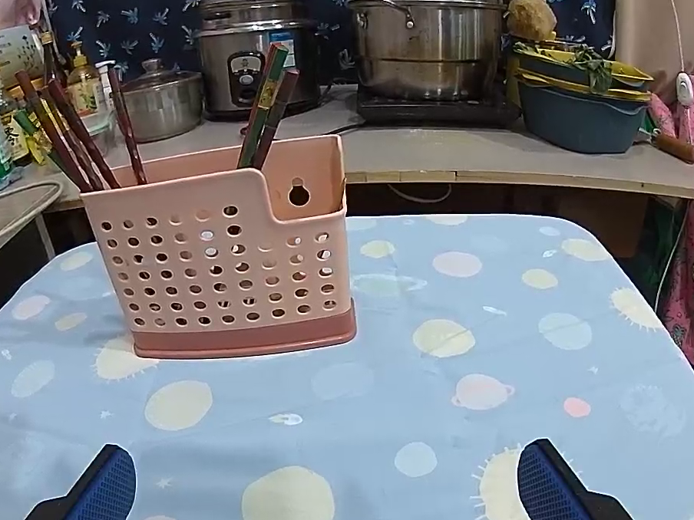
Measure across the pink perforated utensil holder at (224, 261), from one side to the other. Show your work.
Actual size ≈ 15.8 cm
Opposite edges: (209, 151), (236, 355)
Apparent size = √((236 − 209)² + (355 − 151)²) = 206 px
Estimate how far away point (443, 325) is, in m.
0.37
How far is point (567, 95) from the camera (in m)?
0.58
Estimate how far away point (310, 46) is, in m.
0.82
